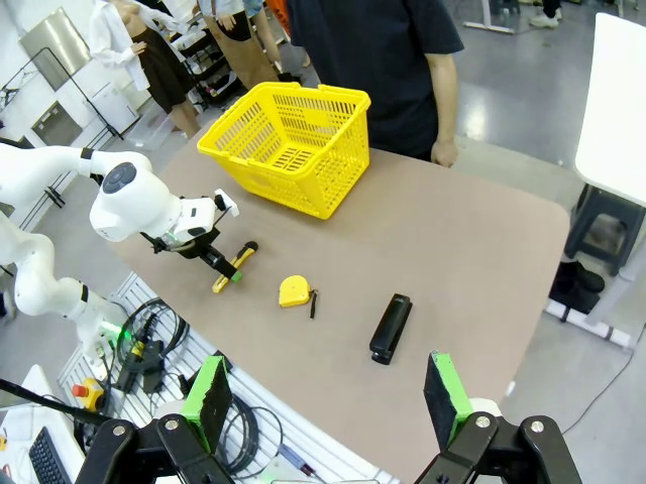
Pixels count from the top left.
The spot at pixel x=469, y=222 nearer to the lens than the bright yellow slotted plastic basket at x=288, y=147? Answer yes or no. Yes
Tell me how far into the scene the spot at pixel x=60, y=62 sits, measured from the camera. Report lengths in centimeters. 310.0 cm from the camera.
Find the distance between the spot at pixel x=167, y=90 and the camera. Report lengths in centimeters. Depth: 218.9 cm.
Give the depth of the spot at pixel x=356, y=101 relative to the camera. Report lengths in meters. I'd estimate 0.720 m.
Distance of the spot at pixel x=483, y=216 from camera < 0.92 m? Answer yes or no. Yes
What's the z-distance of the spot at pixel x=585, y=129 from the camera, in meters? The spot at pixel x=585, y=129 sits about 0.727 m away.
